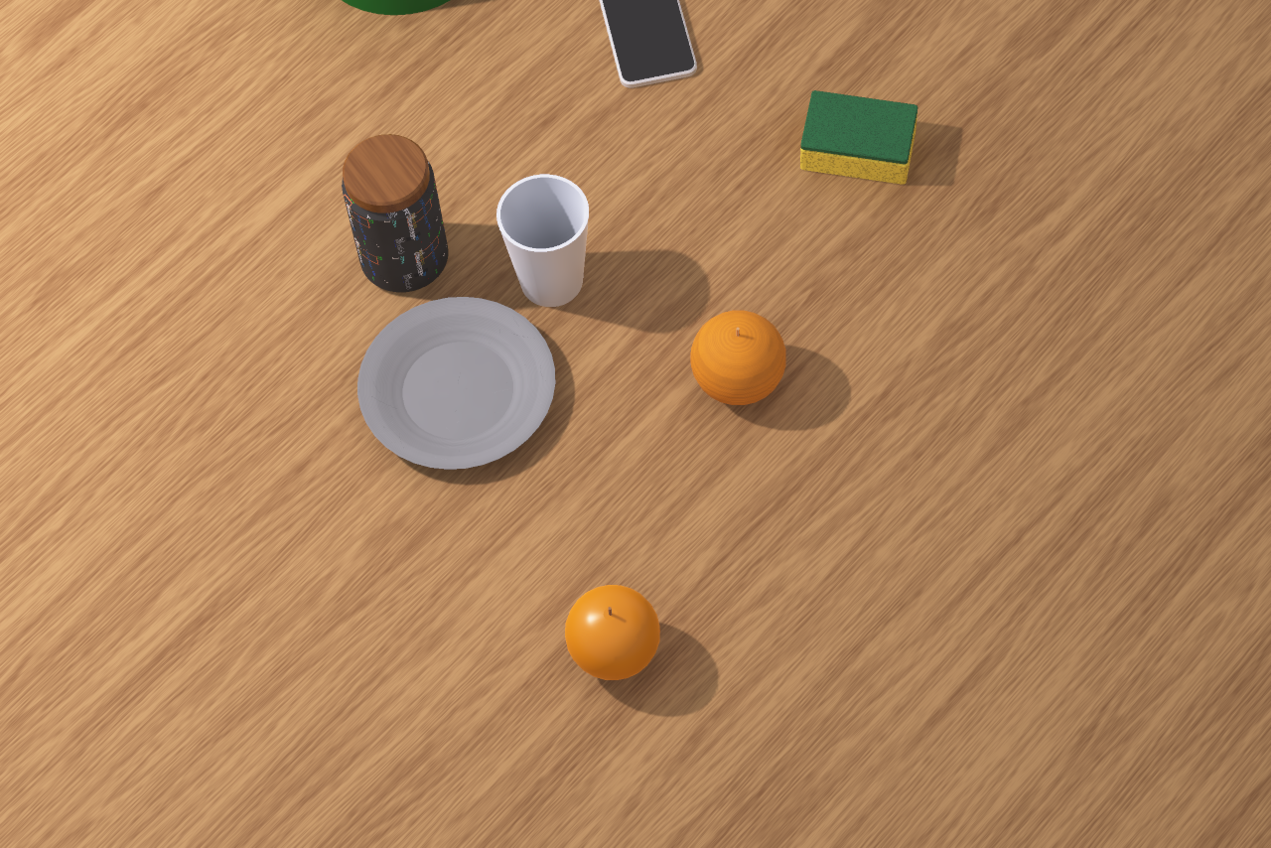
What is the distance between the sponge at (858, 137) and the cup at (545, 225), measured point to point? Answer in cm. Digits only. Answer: 28
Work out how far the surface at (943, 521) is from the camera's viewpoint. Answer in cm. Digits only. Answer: 213
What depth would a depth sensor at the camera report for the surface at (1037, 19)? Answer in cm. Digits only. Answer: 236
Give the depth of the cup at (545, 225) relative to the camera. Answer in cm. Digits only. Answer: 223
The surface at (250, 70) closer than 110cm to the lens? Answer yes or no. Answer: no
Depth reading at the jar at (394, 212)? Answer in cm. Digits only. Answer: 215
